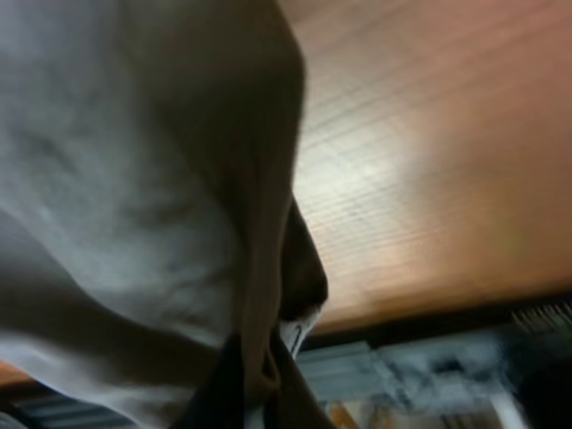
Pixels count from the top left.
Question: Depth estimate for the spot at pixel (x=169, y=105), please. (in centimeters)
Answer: About 17.8 centimeters

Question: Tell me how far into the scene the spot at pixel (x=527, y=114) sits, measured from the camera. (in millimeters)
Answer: About 174 millimeters

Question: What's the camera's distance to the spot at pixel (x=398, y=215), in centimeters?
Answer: About 20.6 centimeters

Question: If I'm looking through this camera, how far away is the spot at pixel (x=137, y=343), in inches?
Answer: About 10.0 inches

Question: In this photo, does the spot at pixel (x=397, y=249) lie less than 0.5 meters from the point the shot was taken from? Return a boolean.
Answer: True

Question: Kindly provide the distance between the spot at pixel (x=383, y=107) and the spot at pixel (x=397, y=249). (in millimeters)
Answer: About 83 millimeters

